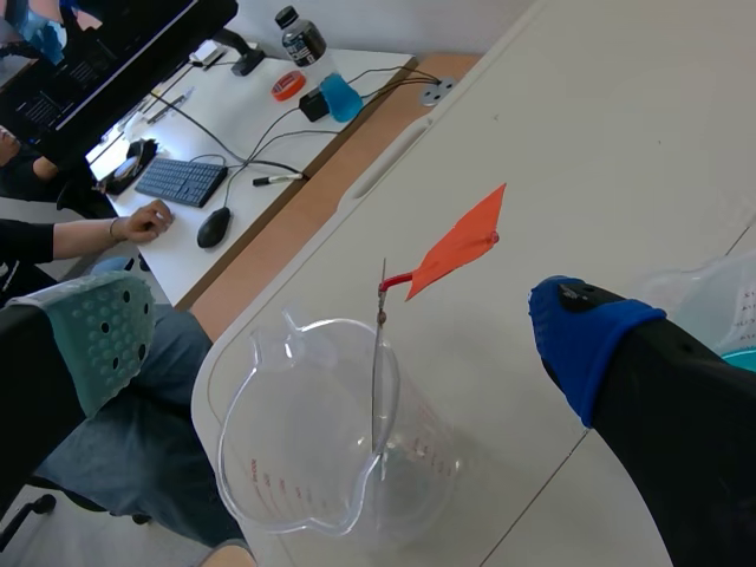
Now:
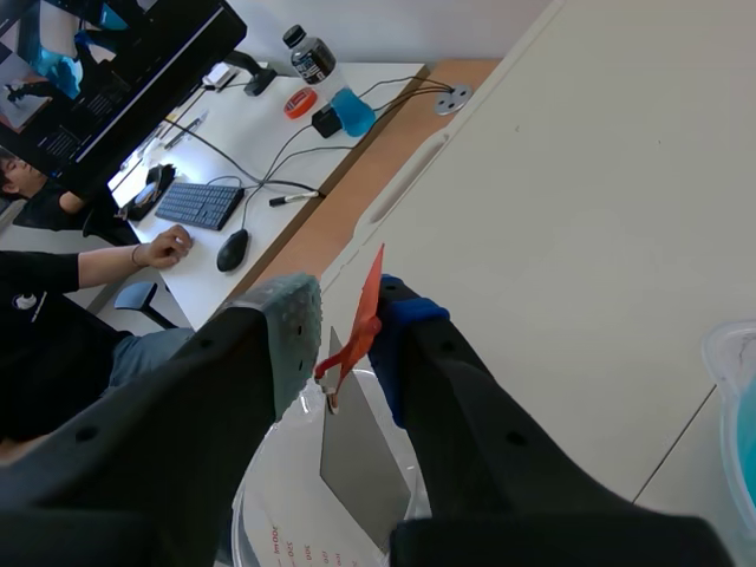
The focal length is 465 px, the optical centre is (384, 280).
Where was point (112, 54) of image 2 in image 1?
[99, 22]
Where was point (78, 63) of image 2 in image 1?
[63, 28]
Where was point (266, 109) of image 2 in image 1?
[253, 89]
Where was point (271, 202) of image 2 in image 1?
[254, 182]
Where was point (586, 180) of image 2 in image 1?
[556, 167]
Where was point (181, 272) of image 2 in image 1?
[160, 247]
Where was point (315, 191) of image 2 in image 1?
[300, 174]
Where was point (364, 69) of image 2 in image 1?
[354, 56]
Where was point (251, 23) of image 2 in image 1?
[242, 2]
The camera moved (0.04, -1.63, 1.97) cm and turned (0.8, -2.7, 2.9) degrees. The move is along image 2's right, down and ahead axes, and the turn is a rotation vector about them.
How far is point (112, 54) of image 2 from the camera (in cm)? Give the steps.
Match in image 1: (99, 22)
Lens distortion: small
Corrected for the turn = (99, 22) rotated by (-0.8, 2.7, -2.9) degrees = (118, 51)
Shift in x = 118 - 112 = 6 px, too small to triangulate
Depth ≈ 104.4 cm
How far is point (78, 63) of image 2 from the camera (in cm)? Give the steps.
Match in image 1: (63, 28)
Lens distortion: small
Corrected for the turn = (63, 28) rotated by (-0.8, 2.7, -2.9) degrees = (85, 59)
Shift in x = 85 - 78 = 7 px, too small to triangulate
Depth ≈ 102.0 cm
